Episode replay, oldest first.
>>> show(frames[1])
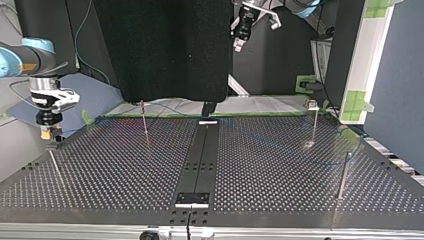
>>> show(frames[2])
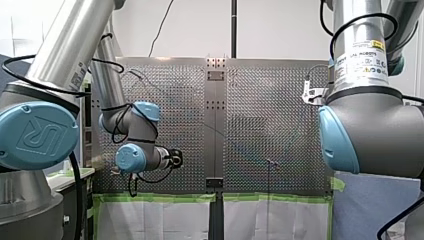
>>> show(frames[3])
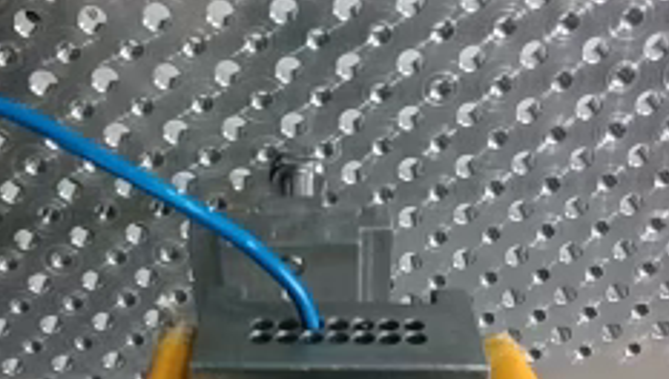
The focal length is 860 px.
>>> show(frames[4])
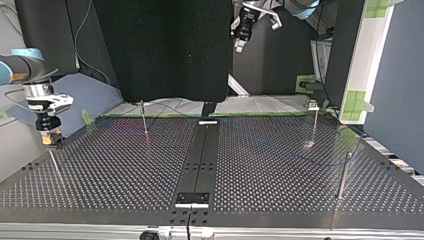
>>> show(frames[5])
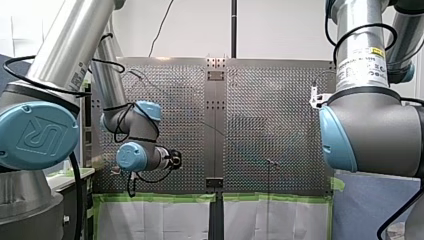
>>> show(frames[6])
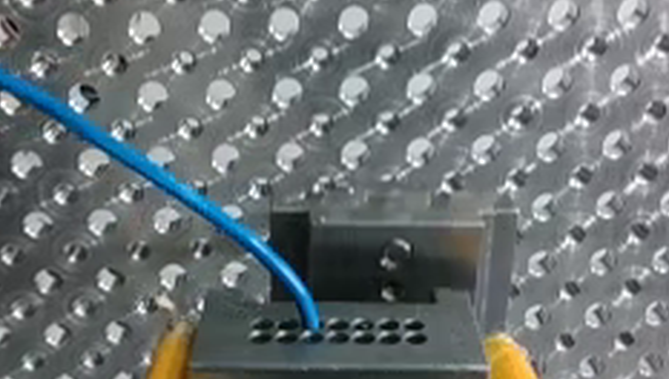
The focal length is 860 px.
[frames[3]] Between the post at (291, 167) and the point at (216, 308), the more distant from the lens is the post at (291, 167).
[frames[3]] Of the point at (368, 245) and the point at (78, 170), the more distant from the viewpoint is the point at (78, 170).
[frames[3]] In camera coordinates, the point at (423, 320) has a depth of thirteen centimetres.
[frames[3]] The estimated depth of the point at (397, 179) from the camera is thirty-one centimetres.
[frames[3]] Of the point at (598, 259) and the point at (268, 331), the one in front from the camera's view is the point at (268, 331).
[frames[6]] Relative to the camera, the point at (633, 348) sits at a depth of twenty-nine centimetres.
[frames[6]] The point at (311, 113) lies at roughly twenty-six centimetres from the camera.
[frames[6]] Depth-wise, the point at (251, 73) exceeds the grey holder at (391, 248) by eleven centimetres.
